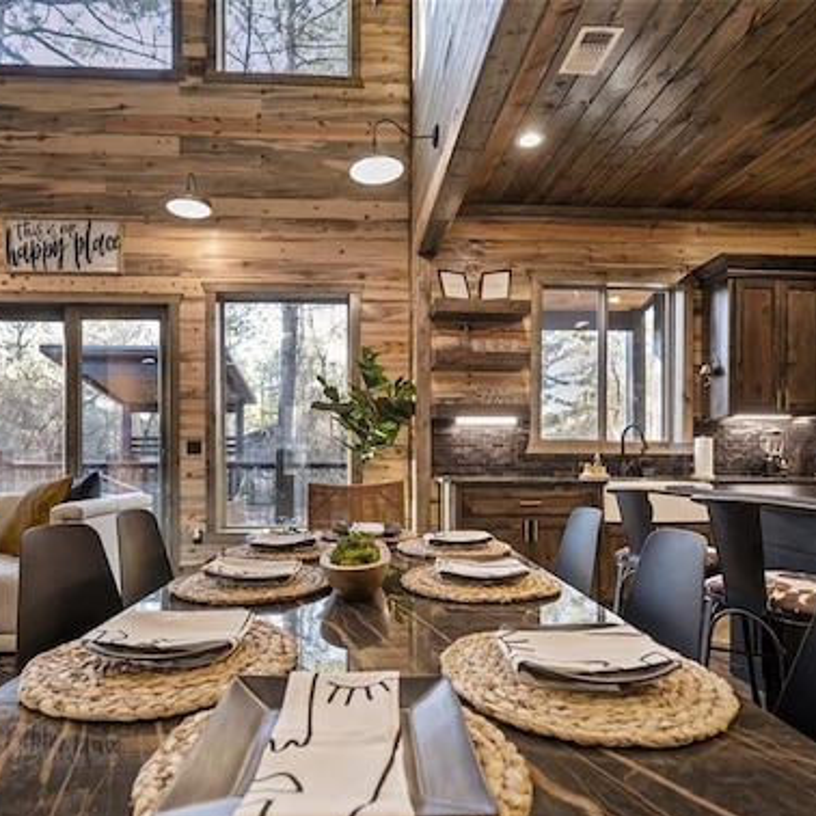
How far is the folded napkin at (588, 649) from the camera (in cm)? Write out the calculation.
Opposite edges: (504, 654), (678, 654)
True size ~ 25.2 cm
Size in the image = 678 - 504 = 174 px
Focal length ~ 600 px
Distance = focal length * true size / size in the image = 600 * 25.2 / 174 = 86.9 cm
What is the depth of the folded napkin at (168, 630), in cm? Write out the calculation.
Opposite edges: (86, 635), (245, 635)
True size ~ 25.9 cm
Size in the image = 245 - 86 = 159 px
Distance = focal length * true size / size in the image = 600 * 25.9 / 159 = 97.7 cm
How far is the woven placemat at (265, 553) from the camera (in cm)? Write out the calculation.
Opposite edges: (220, 553), (321, 553)
True size ~ 32.3 cm
Size in the image = 321 - 220 = 101 px
Distance = focal length * true size / size in the image = 600 * 32.3 / 101 = 191.9 cm
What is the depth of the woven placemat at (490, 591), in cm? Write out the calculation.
Opposite edges: (400, 583), (562, 586)
True size ~ 37.7 cm
Size in the image = sqrt((562 - 400)**2 + (586 - 583)**2) = 162 px
Distance = focal length * true size / size in the image = 600 * 37.7 / 162 = 139.6 cm
